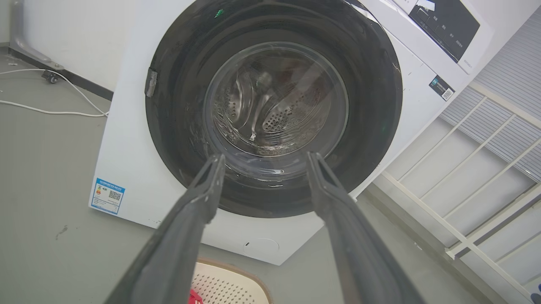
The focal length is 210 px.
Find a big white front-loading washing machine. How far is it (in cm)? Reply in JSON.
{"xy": [262, 80], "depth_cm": 43.6}
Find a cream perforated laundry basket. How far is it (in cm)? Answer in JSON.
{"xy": [224, 284], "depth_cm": 50.2}
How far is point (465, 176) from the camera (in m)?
1.448
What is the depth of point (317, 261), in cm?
85.1
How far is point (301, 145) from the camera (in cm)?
52.5
